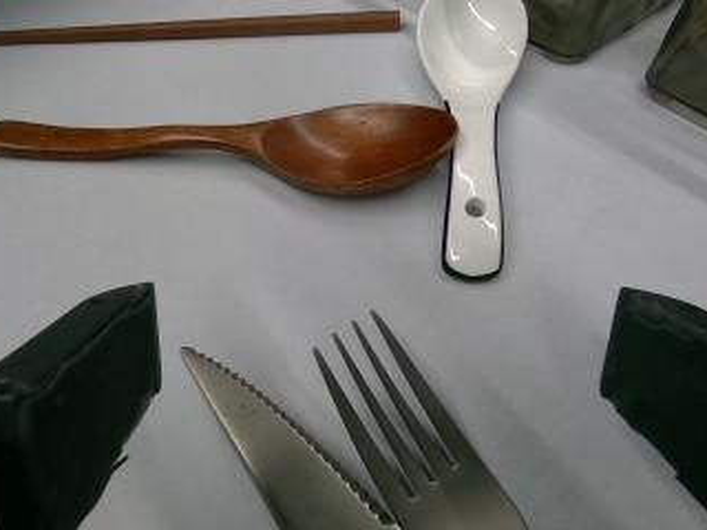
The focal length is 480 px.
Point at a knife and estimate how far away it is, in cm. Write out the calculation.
Location: (277, 449)
Edges: (252, 477), (300, 429)
Size in the image = √((300 − 252)² + (477 − 429)²) = 68 px
Actual size ≈ 1.5 cm
Distance from the camera = focal length × actual size ÷ size in the image = 480 × 1.5 ÷ 68 = 10.6 cm
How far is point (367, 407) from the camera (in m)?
0.119
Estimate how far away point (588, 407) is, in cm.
11.5
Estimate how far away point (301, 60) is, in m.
0.209
